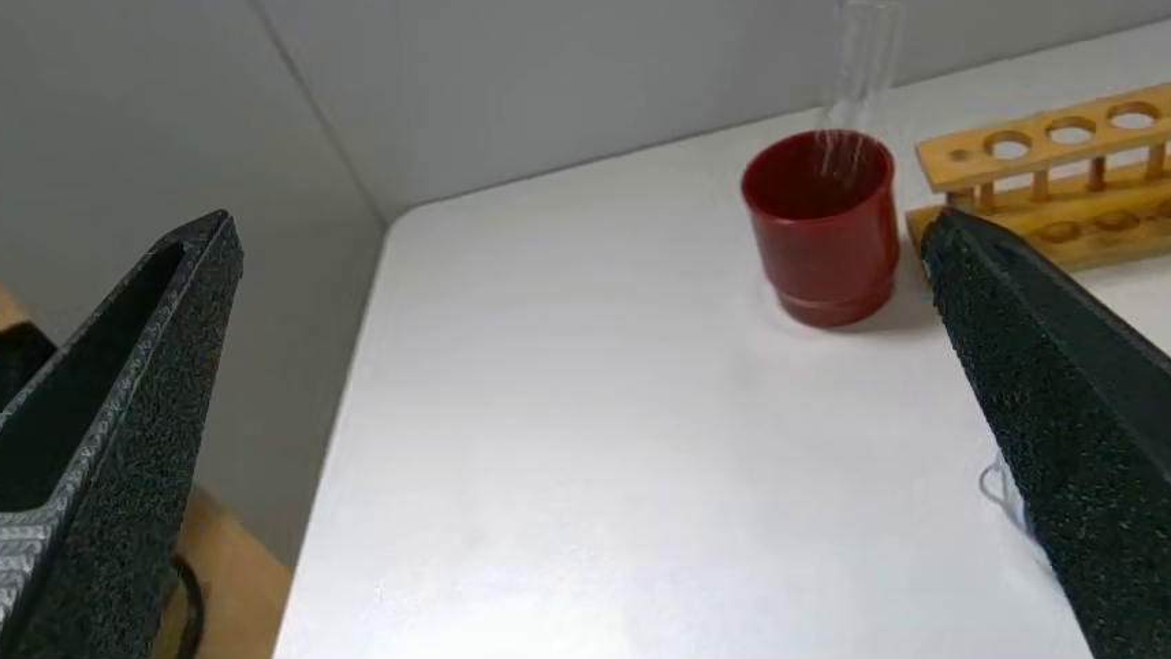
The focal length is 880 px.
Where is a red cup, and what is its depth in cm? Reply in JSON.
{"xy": [784, 183], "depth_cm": 52.3}
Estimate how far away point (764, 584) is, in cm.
42.6
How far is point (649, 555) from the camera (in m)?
0.460
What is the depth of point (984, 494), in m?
0.418
